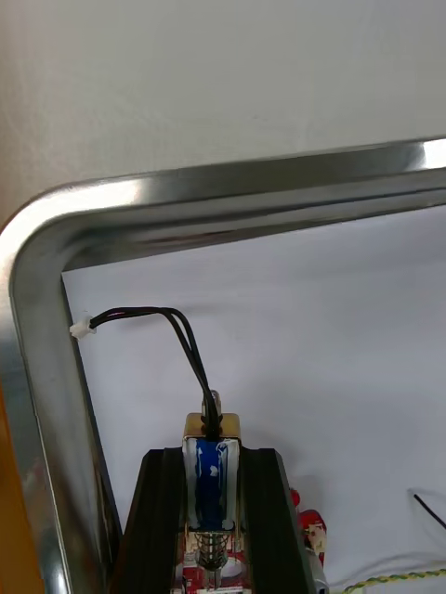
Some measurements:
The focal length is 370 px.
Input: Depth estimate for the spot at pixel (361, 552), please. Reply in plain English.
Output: Close to 18 centimetres.
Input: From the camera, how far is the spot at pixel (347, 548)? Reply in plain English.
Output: The depth is 18 centimetres.
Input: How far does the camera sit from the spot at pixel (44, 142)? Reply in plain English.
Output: I'd say 15 centimetres.
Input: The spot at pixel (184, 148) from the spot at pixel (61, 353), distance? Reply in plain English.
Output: Roughly 10 centimetres.
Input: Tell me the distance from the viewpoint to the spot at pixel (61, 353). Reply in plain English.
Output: Somewhere near 15 centimetres.
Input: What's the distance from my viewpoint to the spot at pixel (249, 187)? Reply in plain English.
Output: The spot at pixel (249, 187) sits about 13 centimetres away.
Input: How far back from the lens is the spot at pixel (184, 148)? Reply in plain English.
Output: Approximately 16 centimetres.
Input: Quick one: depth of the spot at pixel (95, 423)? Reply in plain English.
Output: Maybe 16 centimetres.
